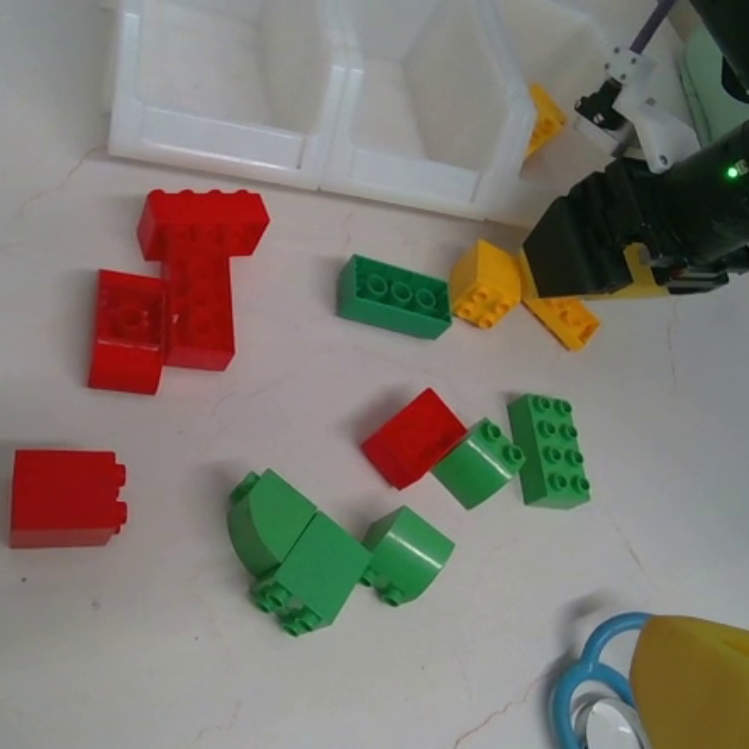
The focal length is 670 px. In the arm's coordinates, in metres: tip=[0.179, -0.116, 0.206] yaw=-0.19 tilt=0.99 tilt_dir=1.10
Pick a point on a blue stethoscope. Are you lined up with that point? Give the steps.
Blue stethoscope: pixel (565, 715)
Spot straight below the gripper: (100, 717)
Gap right in the picture ≈ 0.219 m
Gap up in the picture ≈ 0.003 m
Picture right, in the arm's axes = (cos(yaw), sin(yaw)) = (cos(-0.19), sin(-0.19)) = (0.982, -0.189)
Picture up, in the arm's axes = (-sin(yaw), cos(yaw)) = (0.189, 0.982)
Move = gap right × picture right + gap up × picture up = 0.219 × (0.982, -0.189) + 0.003 × (0.189, 0.982) = (0.216, -0.038) m
New position = tip + move = (0.179, -0.116) + (0.216, -0.038) = (0.395, -0.154) m
Length of the move = √(0.216² + (-0.038)²) = 0.219 m
Lined up (within 0.02 m)? 0.219 ≥ 0.02, so no
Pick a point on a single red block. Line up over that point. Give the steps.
Single red block: pixel (66, 497)
Spot straight below the gripper: (100, 717)
Gap right in the picture ≈ -0.026 m
Gap up in the picture ≈ 0.076 m
Picture right, in the arm's axes = (cos(yaw), sin(yaw)) = (cos(-0.19), sin(-0.19)) = (0.982, -0.189)
Picture up, in the arm's axes = (-sin(yaw), cos(yaw)) = (0.189, 0.982)
Move = gap right × picture right + gap up × picture up = -0.026 × (0.982, -0.189) + 0.076 × (0.189, 0.982) = (-0.011, 0.080) m
New position = tip + move = (0.179, -0.116) + (-0.011, 0.080) = (0.168, -0.036) m
Length of the move = √((-0.011)² + 0.080²) = 0.081 m
Lined up to begin with (within 0.02 m)? 0.081 ≥ 0.02, so no
